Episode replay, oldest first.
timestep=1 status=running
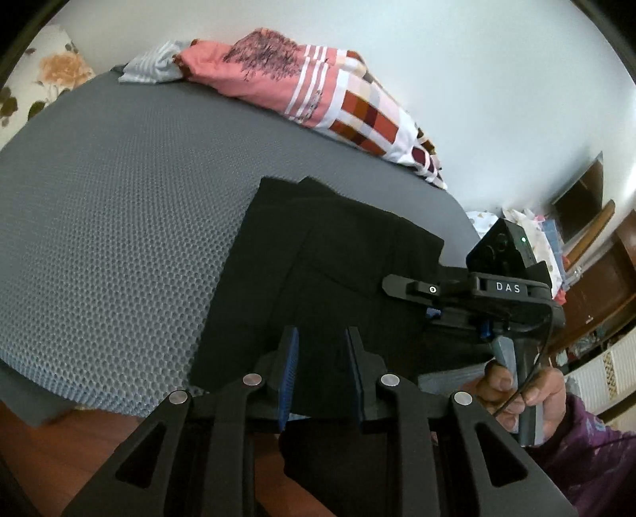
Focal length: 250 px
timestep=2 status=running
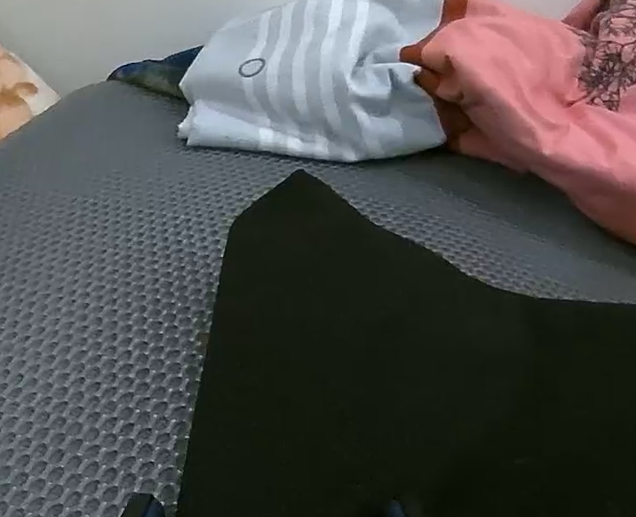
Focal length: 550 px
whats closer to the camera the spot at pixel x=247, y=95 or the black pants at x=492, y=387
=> the black pants at x=492, y=387
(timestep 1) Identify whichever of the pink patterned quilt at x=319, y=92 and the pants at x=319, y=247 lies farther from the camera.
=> the pink patterned quilt
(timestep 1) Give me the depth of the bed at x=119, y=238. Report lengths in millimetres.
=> 160 millimeters
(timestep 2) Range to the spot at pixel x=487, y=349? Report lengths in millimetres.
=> 184 millimeters
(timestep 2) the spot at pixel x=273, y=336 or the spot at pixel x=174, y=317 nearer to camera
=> the spot at pixel x=273, y=336
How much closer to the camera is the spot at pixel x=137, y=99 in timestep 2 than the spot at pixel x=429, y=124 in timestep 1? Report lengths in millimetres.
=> 306 millimeters
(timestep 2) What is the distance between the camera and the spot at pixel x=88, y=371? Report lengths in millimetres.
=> 161 millimeters
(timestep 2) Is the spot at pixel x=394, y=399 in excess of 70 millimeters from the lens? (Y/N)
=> Y
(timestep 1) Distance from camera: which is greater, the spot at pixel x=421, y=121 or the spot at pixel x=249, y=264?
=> the spot at pixel x=421, y=121
